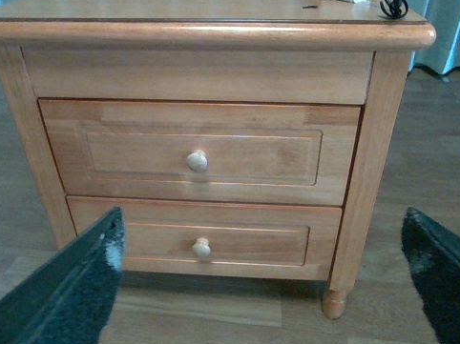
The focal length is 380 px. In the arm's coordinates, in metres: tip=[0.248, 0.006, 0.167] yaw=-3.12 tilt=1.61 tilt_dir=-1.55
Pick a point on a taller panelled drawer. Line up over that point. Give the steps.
Taller panelled drawer: pixel (200, 152)
Spot straight below the gripper: below the image
Gap right in the image ~ -0.044 m
Gap up in the image ~ 0.315 m
Image right, in the arm's axes = (cos(yaw), sin(yaw)) = (cos(-3.12), sin(-3.12)) = (-1.000, -0.022)
Image up, in the arm's axes = (-sin(yaw), cos(yaw)) = (0.022, -1.000)
Move = gap right * image right + gap up * image up = -0.044 * (-1.000, -0.022) + 0.315 * (0.022, -1.000) = (0.051, -0.314) m
Goal = tip + move = (0.248, 0.006) + (0.051, -0.314) = (0.299, -0.308) m
Distance to move = sqrt(0.051**2 + (-0.314)**2) = 0.318 m
Lined up before moving (within 0.02 m)? 0.318 >= 0.02, so no
